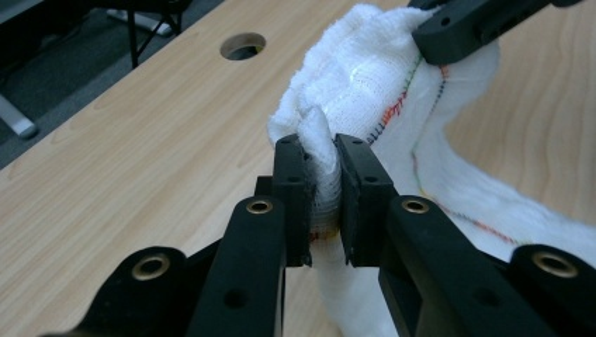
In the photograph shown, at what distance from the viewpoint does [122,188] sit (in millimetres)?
235

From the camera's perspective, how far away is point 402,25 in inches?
4.26

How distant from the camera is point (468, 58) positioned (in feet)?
0.436

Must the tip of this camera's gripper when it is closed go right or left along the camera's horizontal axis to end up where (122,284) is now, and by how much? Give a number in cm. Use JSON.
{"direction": "left", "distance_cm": 4.2}

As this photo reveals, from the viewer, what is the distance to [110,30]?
1.710m

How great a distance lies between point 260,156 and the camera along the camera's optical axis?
0.779ft

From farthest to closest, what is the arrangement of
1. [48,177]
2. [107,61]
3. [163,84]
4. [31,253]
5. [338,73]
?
[107,61], [163,84], [48,177], [31,253], [338,73]

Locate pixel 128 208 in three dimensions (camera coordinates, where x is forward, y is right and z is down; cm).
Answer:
(22.4, -12.5, 2.9)

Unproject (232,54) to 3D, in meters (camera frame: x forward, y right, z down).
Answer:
(0.334, -0.072, -0.126)

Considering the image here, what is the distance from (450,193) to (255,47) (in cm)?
25.3

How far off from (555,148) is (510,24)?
0.495 ft

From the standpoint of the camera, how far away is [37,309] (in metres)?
0.189

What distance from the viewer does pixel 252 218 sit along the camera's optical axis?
6.9 centimetres

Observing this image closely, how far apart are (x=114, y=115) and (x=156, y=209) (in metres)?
0.123

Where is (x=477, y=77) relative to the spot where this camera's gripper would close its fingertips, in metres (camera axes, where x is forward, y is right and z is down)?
(0.031, 0.074, -0.045)

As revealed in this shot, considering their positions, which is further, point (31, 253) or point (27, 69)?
point (27, 69)

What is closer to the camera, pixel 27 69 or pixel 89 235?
pixel 89 235

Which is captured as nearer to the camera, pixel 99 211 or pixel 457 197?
pixel 457 197

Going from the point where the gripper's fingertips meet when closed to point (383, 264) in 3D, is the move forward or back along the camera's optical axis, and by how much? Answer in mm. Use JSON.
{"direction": "back", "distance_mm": 32}

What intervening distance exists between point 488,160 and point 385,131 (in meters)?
0.142

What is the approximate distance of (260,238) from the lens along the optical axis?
0.063 metres

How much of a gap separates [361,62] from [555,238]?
0.538 ft

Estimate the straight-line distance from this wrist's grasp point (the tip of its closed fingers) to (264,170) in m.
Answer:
0.123

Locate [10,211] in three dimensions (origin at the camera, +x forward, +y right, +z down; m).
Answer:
(0.234, -0.222, 0.033)

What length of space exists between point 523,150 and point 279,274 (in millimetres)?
230

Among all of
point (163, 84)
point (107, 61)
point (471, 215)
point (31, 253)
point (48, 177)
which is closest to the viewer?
point (471, 215)

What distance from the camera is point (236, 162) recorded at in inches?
9.34
